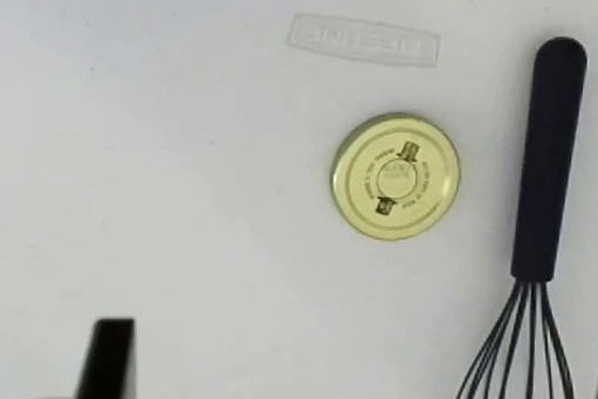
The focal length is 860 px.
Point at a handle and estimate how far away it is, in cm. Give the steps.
Pixel: (562, 55)
Edges: (529, 279), (564, 37)
Span in pixels = √((564 − 529)² + (279 − 37)²) = 245 px
Physical span ≈ 12.4 cm
Distance from the camera = focal length × physical span ÷ span in pixels = 860 × 12.4 ÷ 245 = 43.5 cm
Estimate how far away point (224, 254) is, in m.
0.461
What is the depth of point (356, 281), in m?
0.473
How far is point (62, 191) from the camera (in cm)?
44.2
